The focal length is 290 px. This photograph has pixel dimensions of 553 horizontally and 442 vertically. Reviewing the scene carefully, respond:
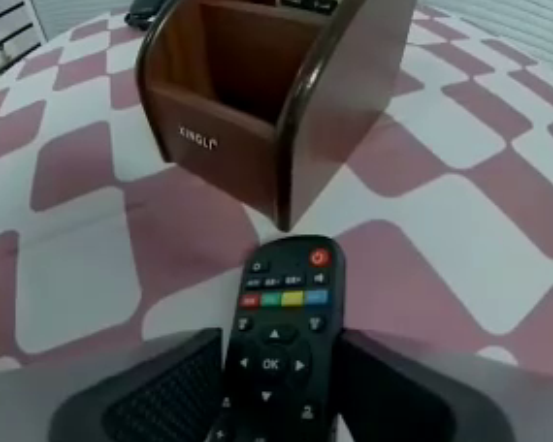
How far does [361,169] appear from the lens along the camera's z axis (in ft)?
0.59

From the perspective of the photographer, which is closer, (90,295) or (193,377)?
(193,377)

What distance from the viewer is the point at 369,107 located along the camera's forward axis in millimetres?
171

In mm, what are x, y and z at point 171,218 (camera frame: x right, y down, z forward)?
(-58, -1, 159)

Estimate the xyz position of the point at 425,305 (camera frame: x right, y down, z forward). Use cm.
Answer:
(7.0, 4.1, 12.8)

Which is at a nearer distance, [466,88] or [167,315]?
[167,315]

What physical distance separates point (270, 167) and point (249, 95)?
70mm

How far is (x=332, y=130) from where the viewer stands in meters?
0.13

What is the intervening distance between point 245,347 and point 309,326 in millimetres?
24

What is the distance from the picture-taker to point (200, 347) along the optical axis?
85 millimetres

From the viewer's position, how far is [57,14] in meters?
0.77

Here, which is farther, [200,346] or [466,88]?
[466,88]

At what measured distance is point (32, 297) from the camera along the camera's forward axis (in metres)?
0.13

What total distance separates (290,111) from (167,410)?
9.9cm

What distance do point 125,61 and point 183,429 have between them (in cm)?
35.0

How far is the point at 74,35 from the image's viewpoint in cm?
36.1

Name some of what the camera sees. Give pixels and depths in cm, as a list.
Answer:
- black remote control (274,437): 8.6 cm
- brown wooden holder (274,76): 14.3 cm

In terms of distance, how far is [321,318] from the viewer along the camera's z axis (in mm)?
102
